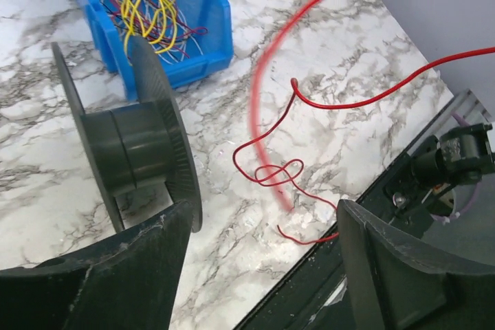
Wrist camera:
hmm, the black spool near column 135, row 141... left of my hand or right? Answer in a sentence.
To center on the black spool near column 135, row 141, the arm must translate left.

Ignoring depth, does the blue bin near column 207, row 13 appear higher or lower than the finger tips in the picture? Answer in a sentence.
The blue bin near column 207, row 13 is higher in the picture.

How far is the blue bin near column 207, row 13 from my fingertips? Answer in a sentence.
The gap between the jaw tips and the blue bin near column 207, row 13 is about 35.4 centimetres.

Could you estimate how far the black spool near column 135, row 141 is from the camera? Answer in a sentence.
The camera sees the black spool near column 135, row 141 at a depth of 25.9 centimetres.

